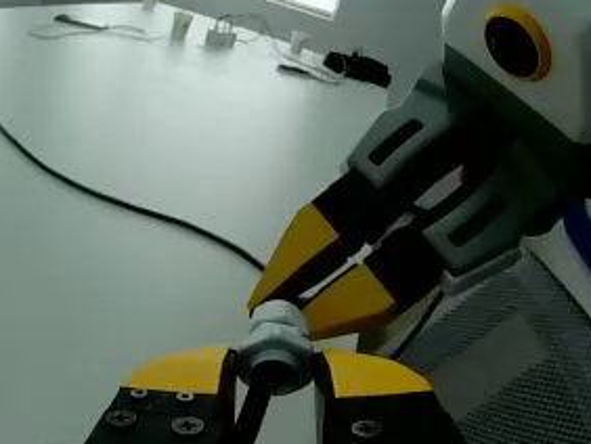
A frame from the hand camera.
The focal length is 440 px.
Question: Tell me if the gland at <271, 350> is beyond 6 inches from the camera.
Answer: No.

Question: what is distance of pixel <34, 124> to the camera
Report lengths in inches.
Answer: 21

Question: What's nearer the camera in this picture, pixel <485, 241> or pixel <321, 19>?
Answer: pixel <485, 241>

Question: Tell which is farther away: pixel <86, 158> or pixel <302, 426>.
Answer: pixel <86, 158>

